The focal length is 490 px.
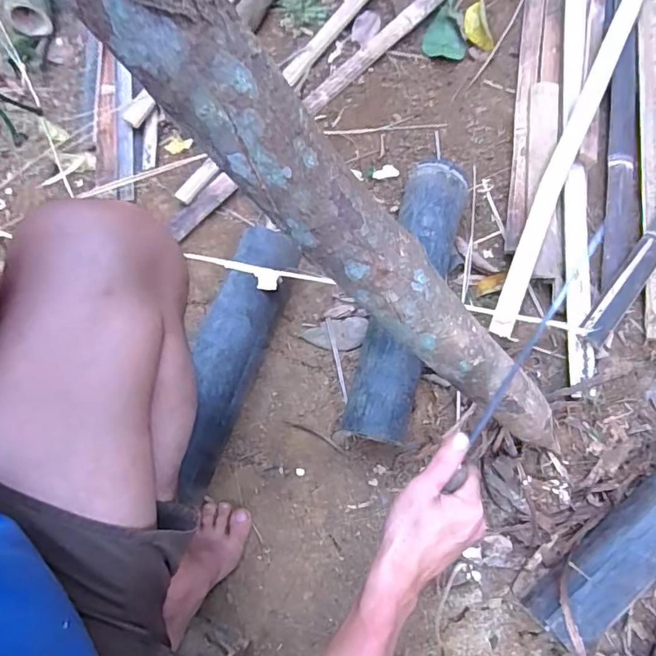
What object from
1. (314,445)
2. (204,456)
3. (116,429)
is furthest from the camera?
(314,445)

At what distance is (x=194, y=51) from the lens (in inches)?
10.98

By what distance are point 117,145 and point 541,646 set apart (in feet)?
3.474

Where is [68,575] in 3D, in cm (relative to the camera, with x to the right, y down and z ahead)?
(-21.9, 21.5, 41.0)

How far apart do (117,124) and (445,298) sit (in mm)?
786

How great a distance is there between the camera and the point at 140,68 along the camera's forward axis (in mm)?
284

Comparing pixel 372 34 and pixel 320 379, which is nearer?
pixel 320 379

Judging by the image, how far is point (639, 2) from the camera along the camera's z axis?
0.866 m

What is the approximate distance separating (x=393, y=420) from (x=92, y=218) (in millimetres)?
405

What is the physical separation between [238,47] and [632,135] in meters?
0.777

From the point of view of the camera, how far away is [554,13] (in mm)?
903

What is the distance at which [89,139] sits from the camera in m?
0.983

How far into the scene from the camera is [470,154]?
0.860 metres

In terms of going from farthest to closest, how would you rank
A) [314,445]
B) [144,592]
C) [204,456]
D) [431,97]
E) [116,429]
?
[431,97]
[314,445]
[204,456]
[144,592]
[116,429]

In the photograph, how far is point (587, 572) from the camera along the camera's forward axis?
1.701 ft

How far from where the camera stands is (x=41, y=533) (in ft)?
1.326

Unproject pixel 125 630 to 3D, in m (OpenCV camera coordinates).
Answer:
(-0.186, 0.282, 0.430)

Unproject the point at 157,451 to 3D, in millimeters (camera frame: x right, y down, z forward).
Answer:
(-149, 116, 443)

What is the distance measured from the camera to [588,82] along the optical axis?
0.803 metres

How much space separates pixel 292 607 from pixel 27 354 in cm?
47.0

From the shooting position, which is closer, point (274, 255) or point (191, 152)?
point (274, 255)

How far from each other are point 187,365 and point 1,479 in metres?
0.167

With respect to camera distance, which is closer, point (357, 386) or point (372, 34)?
point (357, 386)
